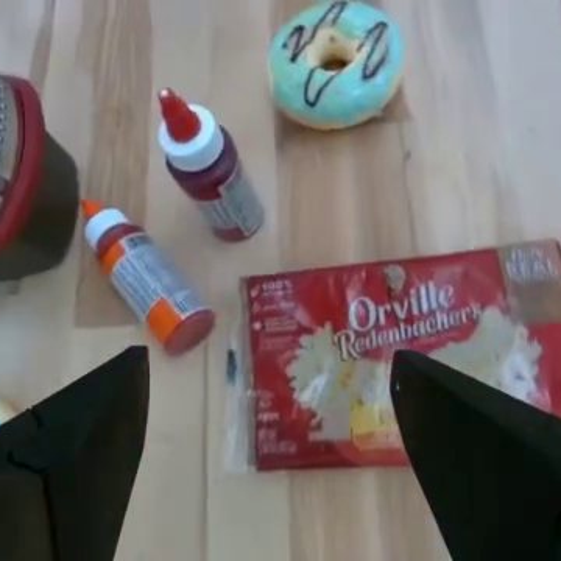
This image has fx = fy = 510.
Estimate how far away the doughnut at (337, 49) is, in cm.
29.8
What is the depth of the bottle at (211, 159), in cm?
24.4
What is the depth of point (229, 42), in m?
0.358
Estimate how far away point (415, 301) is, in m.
0.258
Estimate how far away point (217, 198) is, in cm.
25.7
